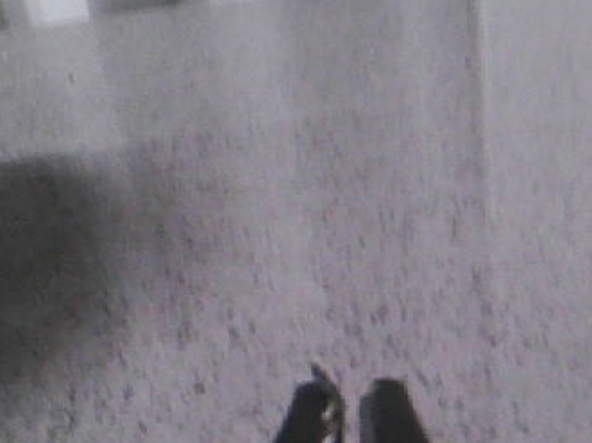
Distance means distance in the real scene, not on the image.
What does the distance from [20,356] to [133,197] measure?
10.4cm

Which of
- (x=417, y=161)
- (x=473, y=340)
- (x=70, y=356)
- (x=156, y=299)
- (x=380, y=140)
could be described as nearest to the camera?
(x=473, y=340)

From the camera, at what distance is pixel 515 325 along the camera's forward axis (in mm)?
252

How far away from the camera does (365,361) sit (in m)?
0.25

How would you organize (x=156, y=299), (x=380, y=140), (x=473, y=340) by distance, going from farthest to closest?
(x=380, y=140)
(x=156, y=299)
(x=473, y=340)

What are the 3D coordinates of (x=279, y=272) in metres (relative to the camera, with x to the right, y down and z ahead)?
(-0.005, 0.017, 0.296)

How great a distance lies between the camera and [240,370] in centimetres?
25.3

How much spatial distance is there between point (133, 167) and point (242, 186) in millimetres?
61

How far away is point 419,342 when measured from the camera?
25.2 centimetres

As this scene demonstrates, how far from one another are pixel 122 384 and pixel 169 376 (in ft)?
0.04

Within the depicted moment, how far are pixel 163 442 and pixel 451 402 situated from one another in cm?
7.6

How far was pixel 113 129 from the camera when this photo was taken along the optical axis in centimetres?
43.5

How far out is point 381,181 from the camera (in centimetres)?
34.6

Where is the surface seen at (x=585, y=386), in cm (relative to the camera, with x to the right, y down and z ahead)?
(7.6, 4.3, 22.6)

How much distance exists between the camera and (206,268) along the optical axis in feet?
1.00

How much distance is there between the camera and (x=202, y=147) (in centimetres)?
40.2

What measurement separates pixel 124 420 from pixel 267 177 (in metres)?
0.15

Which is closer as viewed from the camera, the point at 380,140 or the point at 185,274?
the point at 185,274

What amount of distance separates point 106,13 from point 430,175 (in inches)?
14.62

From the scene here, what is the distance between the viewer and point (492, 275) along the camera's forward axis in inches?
10.90

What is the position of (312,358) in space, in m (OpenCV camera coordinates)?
(0.005, 0.039, 0.253)

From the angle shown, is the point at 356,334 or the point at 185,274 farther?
the point at 185,274

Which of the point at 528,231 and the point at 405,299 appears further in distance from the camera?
the point at 528,231
